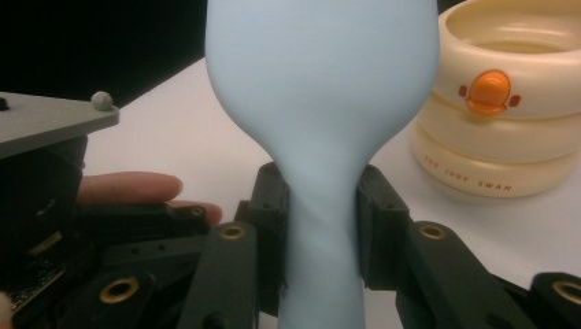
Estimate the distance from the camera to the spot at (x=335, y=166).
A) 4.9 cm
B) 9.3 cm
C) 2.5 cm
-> B
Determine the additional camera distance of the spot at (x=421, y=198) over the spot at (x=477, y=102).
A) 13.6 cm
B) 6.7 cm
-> B
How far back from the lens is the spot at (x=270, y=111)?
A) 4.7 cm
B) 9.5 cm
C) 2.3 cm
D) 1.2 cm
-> B
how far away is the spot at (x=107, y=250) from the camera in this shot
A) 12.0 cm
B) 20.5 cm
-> A
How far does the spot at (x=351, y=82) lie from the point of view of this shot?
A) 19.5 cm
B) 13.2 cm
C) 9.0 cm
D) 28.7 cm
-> C
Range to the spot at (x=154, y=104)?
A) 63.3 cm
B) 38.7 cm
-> B
